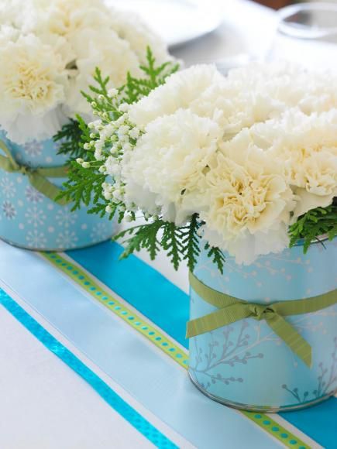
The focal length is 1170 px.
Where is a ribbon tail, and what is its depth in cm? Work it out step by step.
Location: (217, 320)
Edges: (186, 332), (248, 308)
Size in pixels = √((248 - 186)² + (332 - 308)²) = 66 px
Actual size ≈ 4.1 cm
Depth = focal length · actual size / size in pixels = 1170 · 4.1 / 66 = 72.7 cm
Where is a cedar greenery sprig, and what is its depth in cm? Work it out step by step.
Location: (84, 137)
Edges: (72, 210), (148, 47)
Size in pixels = √((148 - 72)² + (210 - 47)²) = 180 px
Actual size ≈ 12.4 cm
Depth = focal length · actual size / size in pixels = 1170 · 12.4 / 180 = 80.6 cm
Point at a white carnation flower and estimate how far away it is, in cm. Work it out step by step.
Location: (246, 201)
Edges: (238, 135), (252, 258)
Size in pixels = √((252 - 238)² + (258 - 135)²) = 124 px
Actual size ≈ 7.1 cm
Depth = focal length · actual size / size in pixels = 1170 · 7.1 / 124 = 67.0 cm
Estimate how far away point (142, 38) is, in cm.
91.2
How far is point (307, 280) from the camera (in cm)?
71.2
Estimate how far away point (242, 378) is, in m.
0.74
